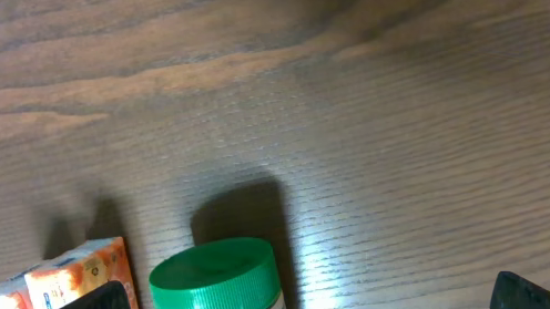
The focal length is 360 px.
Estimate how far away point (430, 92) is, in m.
0.199
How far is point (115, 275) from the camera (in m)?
0.214
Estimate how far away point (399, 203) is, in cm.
21.2
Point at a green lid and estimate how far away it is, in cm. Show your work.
Pixel: (215, 288)
Edge pixels: (154, 299), (276, 273)
Size in pixels = √((276 - 154)² + (299 - 273)²) = 125 px
Physical size ≈ 5.9 cm
Depth = focal length × physical size / size in pixels = 360 × 5.9 / 125 = 17.0 cm
